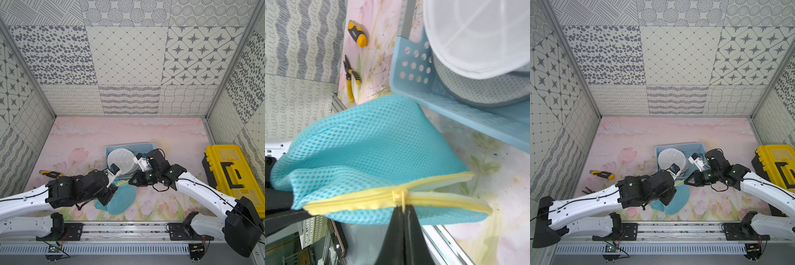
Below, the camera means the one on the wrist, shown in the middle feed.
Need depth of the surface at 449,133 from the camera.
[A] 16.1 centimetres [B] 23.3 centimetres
B
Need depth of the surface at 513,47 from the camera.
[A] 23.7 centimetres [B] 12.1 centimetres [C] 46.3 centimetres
B
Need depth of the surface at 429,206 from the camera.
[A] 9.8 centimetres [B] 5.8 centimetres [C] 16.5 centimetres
A
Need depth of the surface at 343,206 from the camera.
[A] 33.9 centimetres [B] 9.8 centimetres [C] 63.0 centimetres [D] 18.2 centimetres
B
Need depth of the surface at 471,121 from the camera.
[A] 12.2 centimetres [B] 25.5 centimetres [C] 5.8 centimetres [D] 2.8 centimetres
A
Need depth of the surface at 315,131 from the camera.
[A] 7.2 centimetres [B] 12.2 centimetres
B
